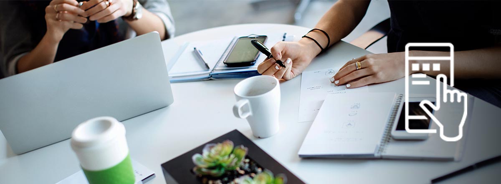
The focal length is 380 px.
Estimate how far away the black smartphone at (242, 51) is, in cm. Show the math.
Edges: (223, 63), (267, 36)
Real size parallel to the image plane ≈ 15.3 cm
Apparent size = √((267 − 223)² + (63 − 36)²) = 52 px
Distance from the camera = focal length × real size ÷ apparent size = 380 × 15.3 ÷ 52 = 111.8 cm
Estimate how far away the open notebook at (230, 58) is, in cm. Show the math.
Edges: (174, 63), (266, 56)
Real size parallel to the image plane ≈ 28.5 cm
Apparent size = √((266 − 174)² + (63 − 56)²) = 92 px
Distance from the camera = focal length × real size ÷ apparent size = 380 × 28.5 ÷ 92 = 117.7 cm
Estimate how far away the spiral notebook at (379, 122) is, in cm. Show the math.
Edges: (312, 123), (469, 125)
Real size parallel to the image plane ≈ 30.3 cm
Apparent size = √((469 − 312)² + (125 − 123)²) = 157 px
Distance from the camera = focal length × real size ÷ apparent size = 380 × 30.3 ÷ 157 = 73.3 cm
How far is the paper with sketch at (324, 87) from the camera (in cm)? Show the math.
Edges: (299, 122), (367, 86)
Real size parallel to the image plane ≈ 18.8 cm
Apparent size = √((367 − 299)² + (122 − 86)²) = 77 px
Distance from the camera = focal length × real size ÷ apparent size = 380 × 18.8 ÷ 77 = 92.8 cm
